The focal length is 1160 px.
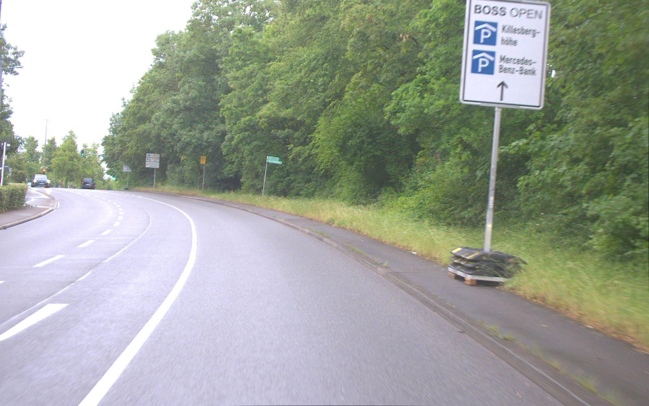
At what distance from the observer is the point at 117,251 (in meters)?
24.5

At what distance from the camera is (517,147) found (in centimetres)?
2777

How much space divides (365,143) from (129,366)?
120 ft

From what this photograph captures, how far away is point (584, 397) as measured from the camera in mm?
7957

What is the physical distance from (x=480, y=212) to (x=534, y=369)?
73.2ft

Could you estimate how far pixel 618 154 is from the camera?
2365 cm

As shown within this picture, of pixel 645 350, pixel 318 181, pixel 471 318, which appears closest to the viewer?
pixel 645 350

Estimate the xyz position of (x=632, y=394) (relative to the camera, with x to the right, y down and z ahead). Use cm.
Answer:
(220, 138, 821)

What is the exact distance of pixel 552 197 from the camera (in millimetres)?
25053

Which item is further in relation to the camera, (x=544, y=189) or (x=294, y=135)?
(x=294, y=135)

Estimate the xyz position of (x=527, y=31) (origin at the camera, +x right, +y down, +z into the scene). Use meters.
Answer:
(3.06, -2.47, 17.27)

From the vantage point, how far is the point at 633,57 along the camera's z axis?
20200 mm

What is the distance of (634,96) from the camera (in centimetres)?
2039

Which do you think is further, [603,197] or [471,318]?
[603,197]

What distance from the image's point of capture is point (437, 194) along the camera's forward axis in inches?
1532

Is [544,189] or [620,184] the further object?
[544,189]

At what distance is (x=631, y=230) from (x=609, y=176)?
9.84ft

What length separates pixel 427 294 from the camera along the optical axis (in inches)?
601

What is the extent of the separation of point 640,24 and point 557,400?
1228cm

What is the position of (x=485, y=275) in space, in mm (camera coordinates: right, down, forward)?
(2388, 1116, 16998)

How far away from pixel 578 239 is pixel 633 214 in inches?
188

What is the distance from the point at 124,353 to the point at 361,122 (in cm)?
3711

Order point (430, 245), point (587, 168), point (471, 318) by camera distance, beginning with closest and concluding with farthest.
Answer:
point (471, 318) < point (587, 168) < point (430, 245)
